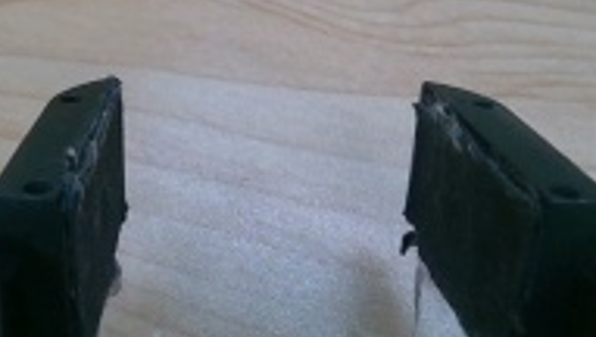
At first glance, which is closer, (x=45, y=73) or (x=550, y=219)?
(x=550, y=219)

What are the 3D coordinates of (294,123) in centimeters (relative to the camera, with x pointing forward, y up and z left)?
(13.7, 0.9, 0.1)

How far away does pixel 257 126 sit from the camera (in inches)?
5.36

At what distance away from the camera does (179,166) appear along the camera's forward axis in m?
0.131

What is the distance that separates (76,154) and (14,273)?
0.051 feet

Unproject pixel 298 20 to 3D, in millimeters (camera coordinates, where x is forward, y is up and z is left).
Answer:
(150, 33, 0)

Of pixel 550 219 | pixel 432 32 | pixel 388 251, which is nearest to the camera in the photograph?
pixel 550 219

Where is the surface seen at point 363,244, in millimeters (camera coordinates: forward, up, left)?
(126, -14, -11)

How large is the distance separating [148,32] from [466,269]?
8.8 cm

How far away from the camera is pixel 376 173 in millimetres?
134

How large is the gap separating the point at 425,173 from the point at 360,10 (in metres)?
0.063

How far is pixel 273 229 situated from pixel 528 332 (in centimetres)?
5.5

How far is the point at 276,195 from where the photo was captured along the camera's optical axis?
0.129 meters

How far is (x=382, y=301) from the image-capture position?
122mm

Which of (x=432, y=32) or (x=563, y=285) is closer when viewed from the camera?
(x=563, y=285)

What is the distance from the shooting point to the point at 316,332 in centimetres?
11.8

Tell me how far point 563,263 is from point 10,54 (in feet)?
0.379

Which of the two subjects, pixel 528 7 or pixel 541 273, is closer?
pixel 541 273

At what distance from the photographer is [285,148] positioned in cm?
13.4

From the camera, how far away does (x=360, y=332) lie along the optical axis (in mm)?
119

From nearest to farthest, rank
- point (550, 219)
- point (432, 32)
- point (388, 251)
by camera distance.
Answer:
point (550, 219)
point (388, 251)
point (432, 32)

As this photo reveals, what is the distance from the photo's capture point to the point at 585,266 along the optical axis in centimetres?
7.7

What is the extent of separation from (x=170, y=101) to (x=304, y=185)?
0.108ft
